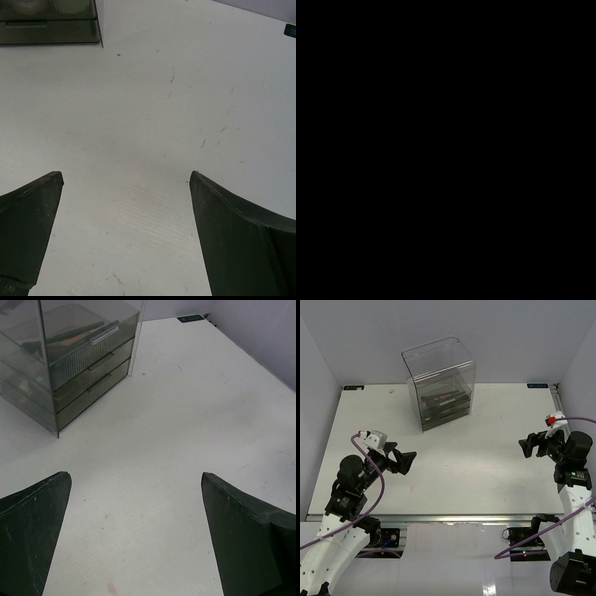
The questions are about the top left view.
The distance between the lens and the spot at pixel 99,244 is 12.5 in.
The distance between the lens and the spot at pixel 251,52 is 18.3 in.
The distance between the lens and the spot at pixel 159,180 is 14.0 in.
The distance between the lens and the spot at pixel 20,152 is 14.4 in.
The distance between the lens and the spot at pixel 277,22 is 19.6 in.
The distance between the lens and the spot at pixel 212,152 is 14.9 in.
